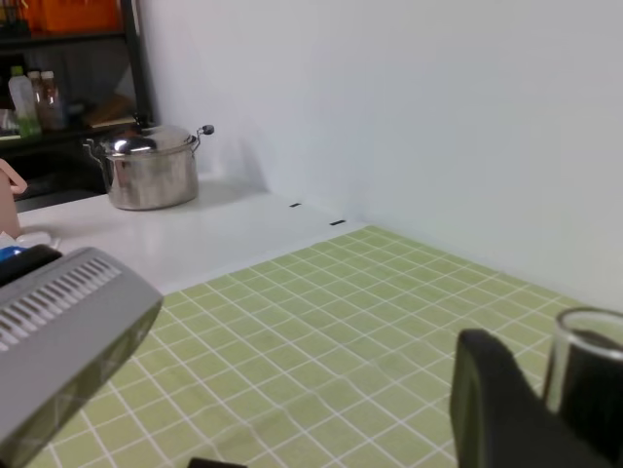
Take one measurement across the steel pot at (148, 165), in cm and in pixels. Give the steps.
Actual size ~ 17.7 cm
Opposite edges: (148, 129), (151, 209)
Apparent size = sqrt((151 - 148)**2 + (209 - 129)**2) = 80 px
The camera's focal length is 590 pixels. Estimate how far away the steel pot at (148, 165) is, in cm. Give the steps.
Distance from the camera = focal length * actual size / apparent size = 590 * 17.7 / 80 = 130.5 cm
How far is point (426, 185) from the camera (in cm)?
93.4
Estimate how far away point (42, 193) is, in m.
1.980
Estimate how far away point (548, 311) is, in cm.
74.1
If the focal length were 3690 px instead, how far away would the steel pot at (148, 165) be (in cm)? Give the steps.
Distance from the camera = focal length * actual size / apparent size = 3690 * 17.7 / 80 = 816.4 cm
